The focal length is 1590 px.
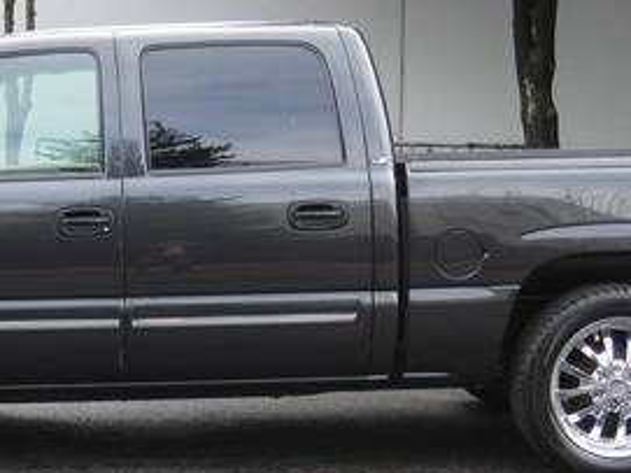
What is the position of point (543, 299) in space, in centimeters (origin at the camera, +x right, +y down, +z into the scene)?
(98, 27, 697)

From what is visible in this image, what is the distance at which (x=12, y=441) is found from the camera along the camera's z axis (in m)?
7.55

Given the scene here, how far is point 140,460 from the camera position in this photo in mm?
7206

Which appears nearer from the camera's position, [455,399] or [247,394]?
[247,394]

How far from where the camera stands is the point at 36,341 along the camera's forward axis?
6.48 metres

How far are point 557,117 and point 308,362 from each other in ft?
37.7

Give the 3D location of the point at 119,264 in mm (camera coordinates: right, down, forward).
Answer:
(-807, 115, 6511)

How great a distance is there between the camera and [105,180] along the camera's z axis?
6563 millimetres

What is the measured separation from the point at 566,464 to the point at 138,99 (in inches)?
93.6

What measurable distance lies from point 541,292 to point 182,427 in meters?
2.03

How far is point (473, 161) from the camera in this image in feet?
22.4

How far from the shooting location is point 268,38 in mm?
6908

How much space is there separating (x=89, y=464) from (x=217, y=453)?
24.8 inches

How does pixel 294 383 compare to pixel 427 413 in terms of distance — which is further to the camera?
pixel 427 413

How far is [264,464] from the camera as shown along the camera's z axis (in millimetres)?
7158

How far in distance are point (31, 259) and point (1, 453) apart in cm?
126

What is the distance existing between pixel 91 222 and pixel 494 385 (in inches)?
83.1

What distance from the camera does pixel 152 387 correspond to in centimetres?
668

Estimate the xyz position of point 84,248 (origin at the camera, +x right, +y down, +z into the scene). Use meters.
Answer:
(-0.95, 0.05, 6.49)

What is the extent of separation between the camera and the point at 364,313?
21.7 ft

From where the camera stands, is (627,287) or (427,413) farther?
(427,413)
